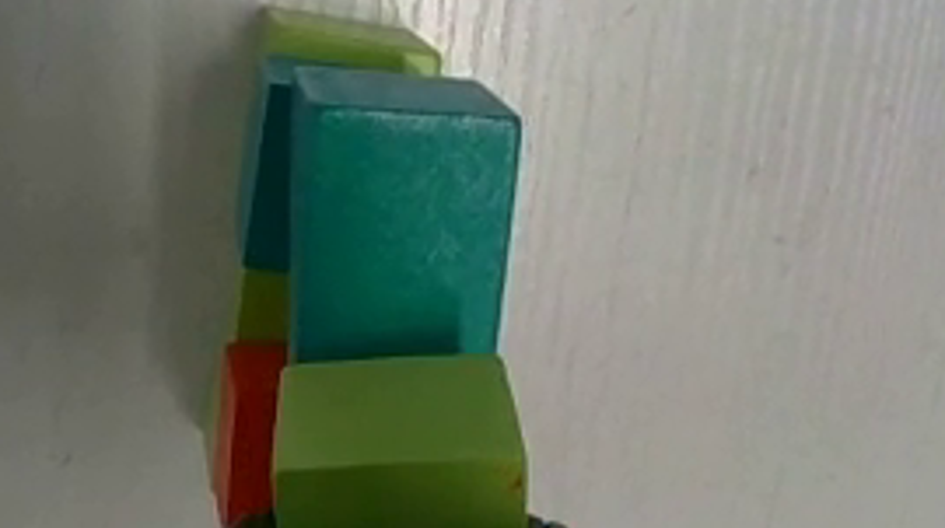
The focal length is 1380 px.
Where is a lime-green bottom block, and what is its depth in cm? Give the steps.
Pixel: (400, 459)
Edge pixels: (279, 522), (527, 506)
Size in pixels = √((527 - 279)² + (522 - 506)²) = 249 px
Real size ≈ 2.5 cm
Depth = focal length × real size / size in pixels = 1380 × 2.5 / 249 = 13.9 cm
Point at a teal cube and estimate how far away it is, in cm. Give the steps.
Pixel: (407, 162)
Edge pixels: (293, 214), (509, 223)
Size in pixels = √((509 - 293)² + (223 - 214)²) = 216 px
Real size ≈ 2.5 cm
Depth = focal length × real size / size in pixels = 1380 × 2.5 / 216 = 16.0 cm
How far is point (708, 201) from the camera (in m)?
0.247
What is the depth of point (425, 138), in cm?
15.5
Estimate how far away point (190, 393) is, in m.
0.239
